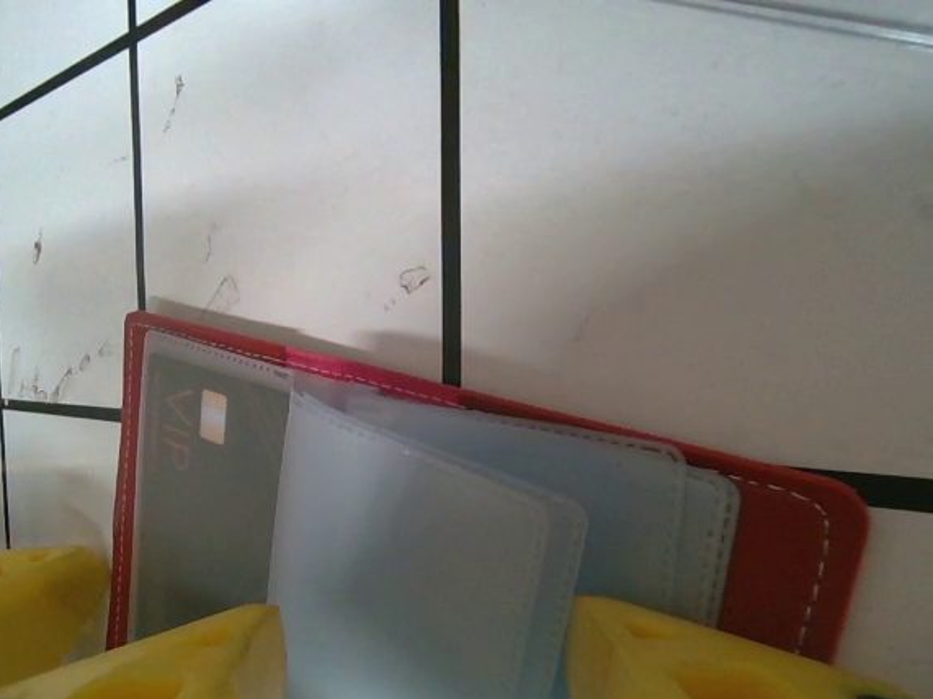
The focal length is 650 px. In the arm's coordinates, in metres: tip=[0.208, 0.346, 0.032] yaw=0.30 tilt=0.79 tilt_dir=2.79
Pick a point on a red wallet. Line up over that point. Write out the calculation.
Red wallet: at (804, 521)
Where the gripper would land: (451, 623)
Gap right in the image ~ 0.045 m
Gap up in the image ~ 0.018 m
Image right, in the arm's axes = (cos(yaw), sin(yaw)) = (cos(0.30), sin(0.30)) = (0.955, 0.296)
Image up, in the arm's axes = (-sin(yaw), cos(yaw)) = (-0.296, 0.955)
Move = gap right * image right + gap up * image up = 0.045 * (0.955, 0.296) + 0.018 * (-0.296, 0.955) = (0.038, 0.031) m
New position = tip + move = (0.208, 0.346) + (0.038, 0.031) = (0.246, 0.377) m
Length of the move = sqrt(0.038**2 + 0.031**2) = 0.049 m
Lined up to begin with (within 0.02 m)? 0.049 >= 0.02, so no
